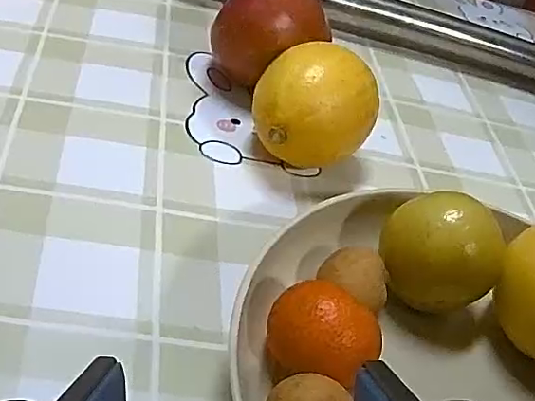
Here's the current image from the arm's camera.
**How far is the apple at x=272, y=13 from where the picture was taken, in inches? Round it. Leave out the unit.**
13

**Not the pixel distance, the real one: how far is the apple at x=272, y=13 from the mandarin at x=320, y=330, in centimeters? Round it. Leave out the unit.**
17

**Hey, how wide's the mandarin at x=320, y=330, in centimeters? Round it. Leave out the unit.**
4

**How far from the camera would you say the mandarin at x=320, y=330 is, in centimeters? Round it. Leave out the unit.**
20

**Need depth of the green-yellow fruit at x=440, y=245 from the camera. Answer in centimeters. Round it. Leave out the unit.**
23

